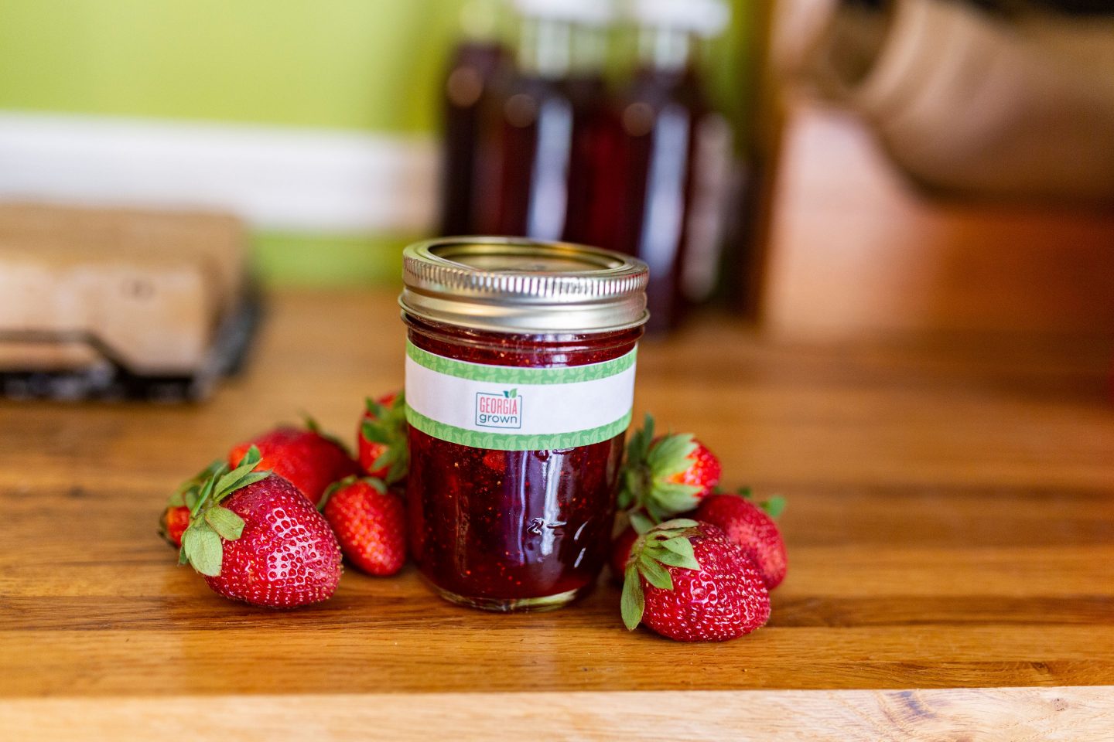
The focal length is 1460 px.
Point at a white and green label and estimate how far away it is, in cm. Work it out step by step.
Location: (518, 403)
Edges: (407, 398), (630, 405)
Apparent span = sqrt((630 - 407)**2 + (405 - 398)**2) = 223 px
True span ~ 6.5 cm
Depth = focal length * true span / apparent span = 1460 * 6.5 / 223 = 42.6 cm
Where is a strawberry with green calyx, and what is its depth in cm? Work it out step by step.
Location: (261, 539)
Edges: (199, 491), (332, 593)
Apparent span = sqrt((332 - 199)**2 + (593 - 491)**2) = 168 px
True span ~ 4.9 cm
Depth = focal length * true span / apparent span = 1460 * 4.9 / 168 = 42.6 cm
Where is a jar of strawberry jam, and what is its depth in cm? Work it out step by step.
Location: (516, 414)
Edges: (506, 607), (526, 240)
Apparent span = sqrt((526 - 506)**2 + (607 - 240)**2) = 368 px
True span ~ 10.8 cm
Depth = focal length * true span / apparent span = 1460 * 10.8 / 368 = 42.8 cm
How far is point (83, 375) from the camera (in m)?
0.632
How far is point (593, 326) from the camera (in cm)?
41.8
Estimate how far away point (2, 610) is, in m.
0.431
